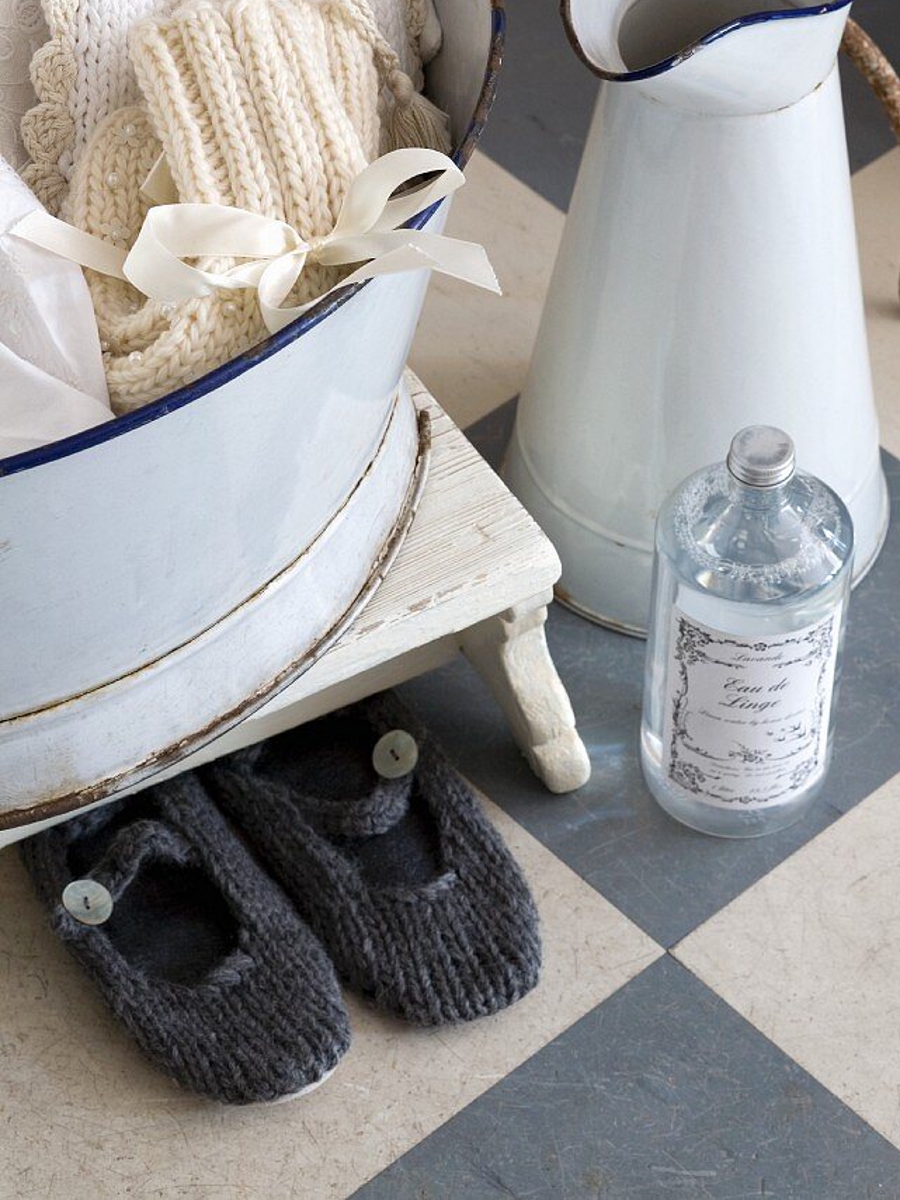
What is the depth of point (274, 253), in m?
1.448
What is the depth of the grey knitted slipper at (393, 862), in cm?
170.7
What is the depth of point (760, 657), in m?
1.674
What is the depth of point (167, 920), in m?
1.673
